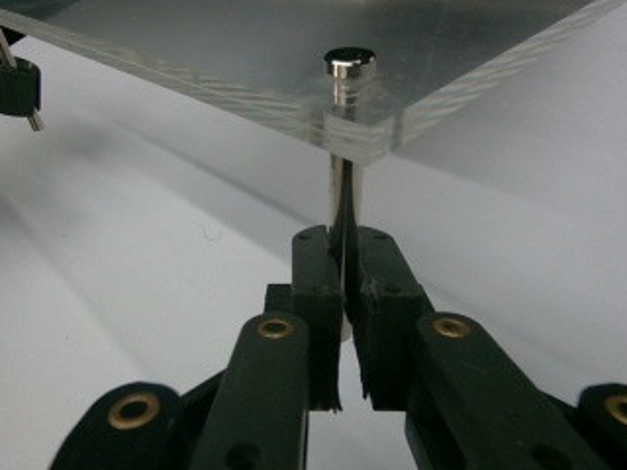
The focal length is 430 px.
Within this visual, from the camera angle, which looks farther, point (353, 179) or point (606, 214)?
point (606, 214)

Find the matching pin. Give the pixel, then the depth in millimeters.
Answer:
(341, 200), 87 millimeters

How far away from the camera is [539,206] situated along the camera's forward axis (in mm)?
167

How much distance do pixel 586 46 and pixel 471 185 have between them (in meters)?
0.110

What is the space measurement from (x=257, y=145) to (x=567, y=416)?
20.7cm

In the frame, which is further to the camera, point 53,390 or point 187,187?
point 187,187

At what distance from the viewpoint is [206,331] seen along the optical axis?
17.0cm

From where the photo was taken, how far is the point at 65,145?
0.301 m

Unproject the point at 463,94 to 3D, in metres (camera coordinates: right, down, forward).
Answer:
(0.029, -0.027, 0.084)

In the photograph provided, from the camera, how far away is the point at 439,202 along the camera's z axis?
181mm

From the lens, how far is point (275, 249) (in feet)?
0.616

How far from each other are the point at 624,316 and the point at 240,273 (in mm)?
139

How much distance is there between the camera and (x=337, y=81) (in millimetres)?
81

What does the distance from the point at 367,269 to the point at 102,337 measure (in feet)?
0.483

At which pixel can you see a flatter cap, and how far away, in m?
(351, 61), 0.079 m

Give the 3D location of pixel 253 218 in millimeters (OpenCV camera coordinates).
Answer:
(-29, -8, 204)

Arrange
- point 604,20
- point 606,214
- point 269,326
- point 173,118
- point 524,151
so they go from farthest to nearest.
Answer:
point 173,118
point 604,20
point 524,151
point 606,214
point 269,326

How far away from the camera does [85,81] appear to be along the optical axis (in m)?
0.368

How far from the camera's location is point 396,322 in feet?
0.244
